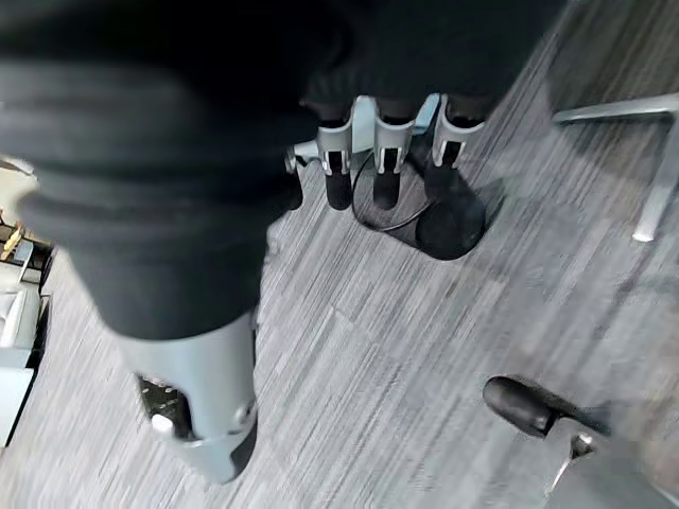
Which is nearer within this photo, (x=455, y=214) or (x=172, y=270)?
(x=172, y=270)

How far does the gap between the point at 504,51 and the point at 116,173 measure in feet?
0.247

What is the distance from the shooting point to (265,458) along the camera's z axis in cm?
96.9

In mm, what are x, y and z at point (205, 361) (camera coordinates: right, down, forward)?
(-39, 29, 104)

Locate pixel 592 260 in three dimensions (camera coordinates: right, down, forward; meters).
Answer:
(0.462, -0.016, 0.580)

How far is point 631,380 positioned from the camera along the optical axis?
0.508 meters

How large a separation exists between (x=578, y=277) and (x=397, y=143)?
0.628 m

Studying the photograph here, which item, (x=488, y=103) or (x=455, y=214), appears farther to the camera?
(x=455, y=214)

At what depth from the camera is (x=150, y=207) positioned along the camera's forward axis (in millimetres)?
53

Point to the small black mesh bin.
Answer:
(451, 227)

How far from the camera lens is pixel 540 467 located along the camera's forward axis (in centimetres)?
55.0

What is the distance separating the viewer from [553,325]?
0.592 meters

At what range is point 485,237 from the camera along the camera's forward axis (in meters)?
0.705

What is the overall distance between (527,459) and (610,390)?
175 mm

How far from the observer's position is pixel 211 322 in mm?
71

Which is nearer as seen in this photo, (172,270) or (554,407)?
(172,270)

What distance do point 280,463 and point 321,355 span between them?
0.325m

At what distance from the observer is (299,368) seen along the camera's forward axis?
0.970 meters
